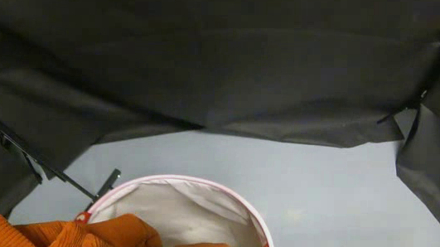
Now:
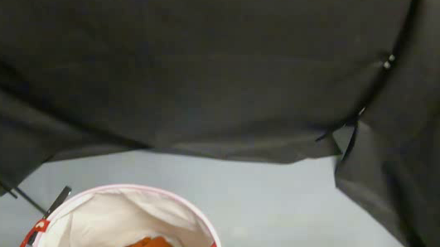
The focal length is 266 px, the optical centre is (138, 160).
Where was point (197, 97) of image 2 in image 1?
[251, 75]
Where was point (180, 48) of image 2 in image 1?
[227, 21]
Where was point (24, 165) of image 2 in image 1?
[71, 149]
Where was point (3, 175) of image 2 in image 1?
[49, 160]
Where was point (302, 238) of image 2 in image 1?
[356, 231]
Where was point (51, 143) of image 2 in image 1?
[99, 125]
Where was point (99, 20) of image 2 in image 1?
out of view
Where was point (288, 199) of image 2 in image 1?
[346, 187]
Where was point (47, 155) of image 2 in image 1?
[95, 137]
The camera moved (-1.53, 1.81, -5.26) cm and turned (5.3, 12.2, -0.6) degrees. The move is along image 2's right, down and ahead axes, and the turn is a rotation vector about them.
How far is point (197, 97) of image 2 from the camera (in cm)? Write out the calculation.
Match in image 1: (251, 75)
Lens distortion: too large to triangulate
Estimated depth ≈ 79.6 cm
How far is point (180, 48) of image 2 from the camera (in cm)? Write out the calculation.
Match in image 1: (227, 21)
Lens distortion: too large to triangulate
Estimated depth ≈ 64.9 cm
